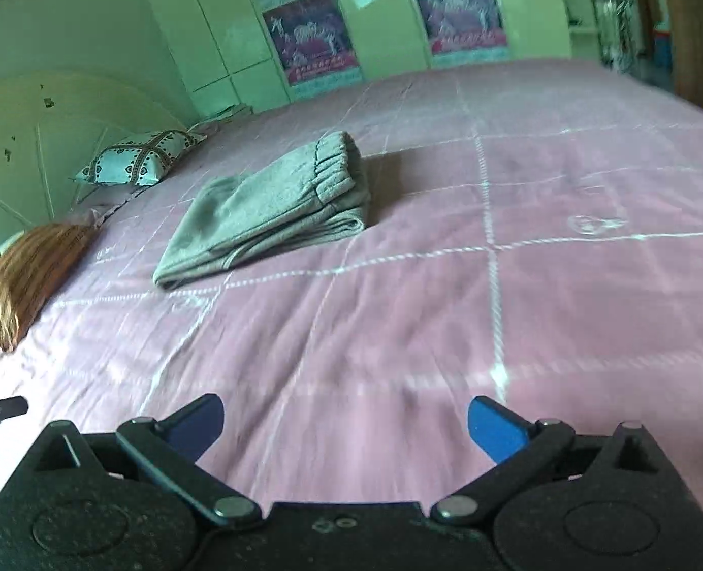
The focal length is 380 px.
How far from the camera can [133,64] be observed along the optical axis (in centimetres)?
141.3

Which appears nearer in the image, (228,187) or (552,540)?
(552,540)

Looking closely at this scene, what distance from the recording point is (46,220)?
101.0 cm

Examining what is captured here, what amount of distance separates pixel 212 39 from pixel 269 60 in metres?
0.36

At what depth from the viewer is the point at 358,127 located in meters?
0.78

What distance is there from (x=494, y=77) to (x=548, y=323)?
921mm

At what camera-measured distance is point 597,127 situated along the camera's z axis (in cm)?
48.6

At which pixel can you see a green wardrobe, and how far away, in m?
[215, 31], 1.601 m

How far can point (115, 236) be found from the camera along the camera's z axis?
766 mm

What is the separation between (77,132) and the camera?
1.12 m

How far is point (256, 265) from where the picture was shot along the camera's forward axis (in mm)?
444

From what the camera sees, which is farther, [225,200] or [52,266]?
[52,266]

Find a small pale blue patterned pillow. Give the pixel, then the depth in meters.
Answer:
[146,160], 1.009 meters

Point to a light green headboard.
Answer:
[27, 153]

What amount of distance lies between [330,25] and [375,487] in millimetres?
1964

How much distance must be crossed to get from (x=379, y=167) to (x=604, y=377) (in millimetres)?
459

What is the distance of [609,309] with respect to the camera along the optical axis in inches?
9.19

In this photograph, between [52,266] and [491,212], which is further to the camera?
[52,266]

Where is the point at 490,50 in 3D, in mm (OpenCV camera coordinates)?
(678, -1163, 1509)

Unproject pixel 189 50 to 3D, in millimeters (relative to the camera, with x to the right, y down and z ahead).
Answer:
(-892, -1326, 1675)

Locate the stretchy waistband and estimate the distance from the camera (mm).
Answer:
(331,160), 473 mm
